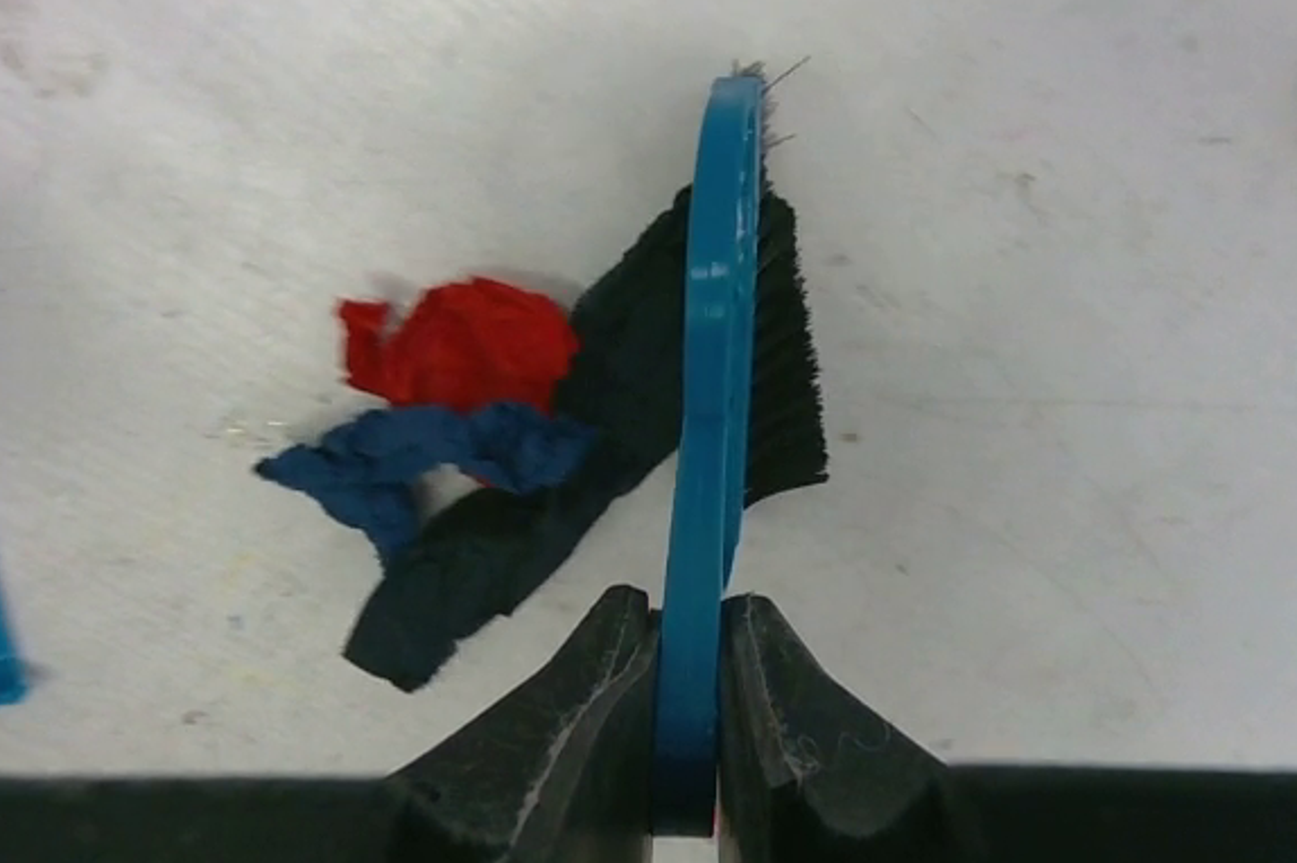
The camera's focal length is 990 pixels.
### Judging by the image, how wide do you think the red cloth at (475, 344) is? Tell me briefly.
For the red cloth at (475, 344), the width is 29 millimetres.

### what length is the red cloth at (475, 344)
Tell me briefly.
The actual length of the red cloth at (475, 344) is close to 53 millimetres.

